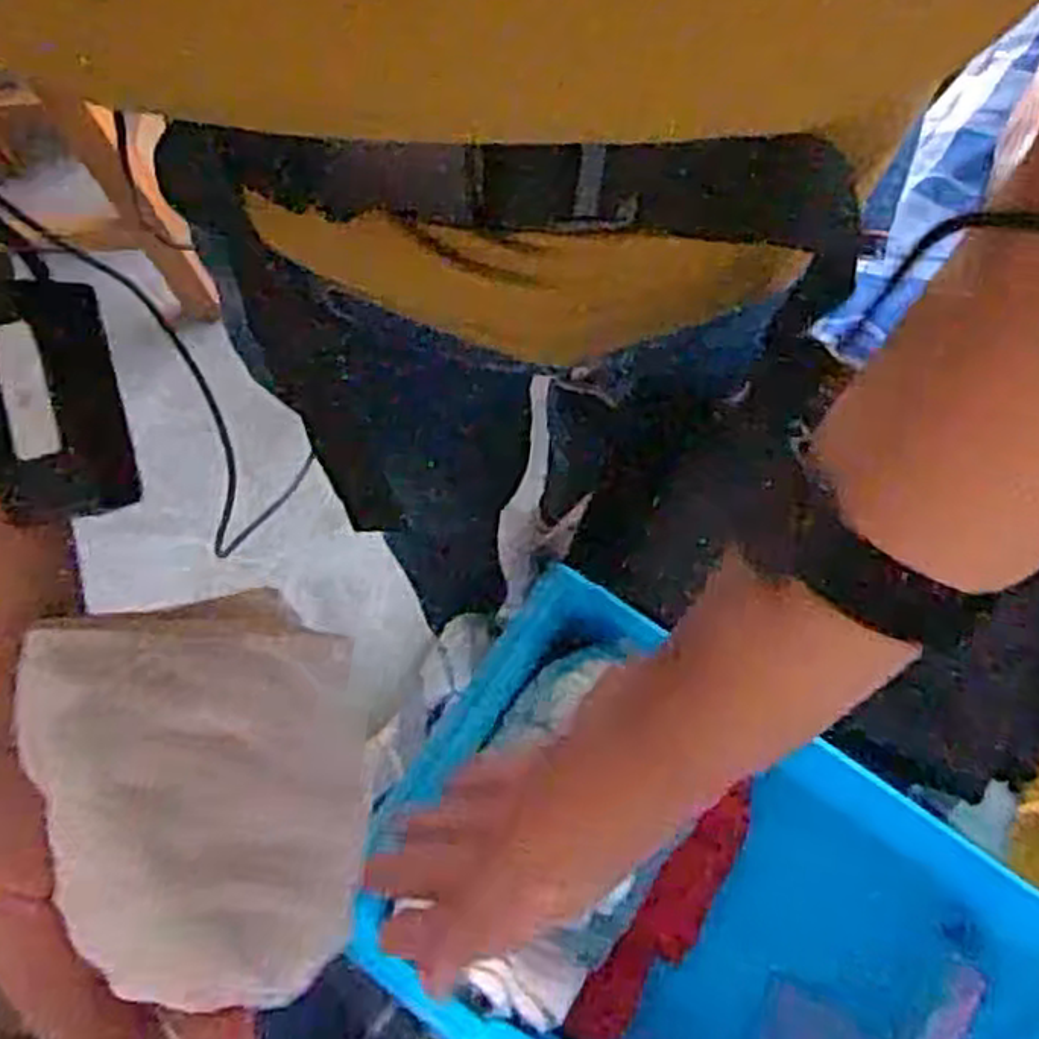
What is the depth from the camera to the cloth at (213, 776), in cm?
29.5
